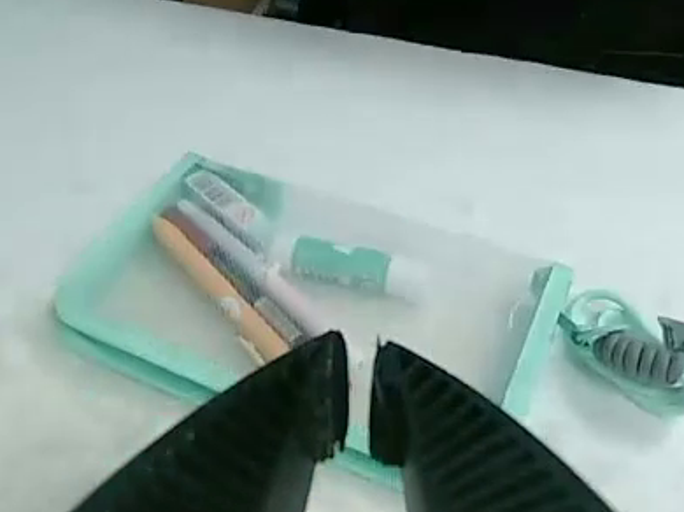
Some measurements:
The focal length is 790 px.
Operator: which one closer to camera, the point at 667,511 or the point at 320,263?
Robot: The point at 667,511.
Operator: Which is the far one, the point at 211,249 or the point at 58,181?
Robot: The point at 58,181.
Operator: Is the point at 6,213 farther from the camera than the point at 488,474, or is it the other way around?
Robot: The point at 6,213.
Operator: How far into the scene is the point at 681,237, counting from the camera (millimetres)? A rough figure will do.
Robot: About 449 mm.
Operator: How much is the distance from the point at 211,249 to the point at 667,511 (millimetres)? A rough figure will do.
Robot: About 246 mm.
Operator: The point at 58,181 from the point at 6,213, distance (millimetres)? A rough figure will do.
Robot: About 35 mm.
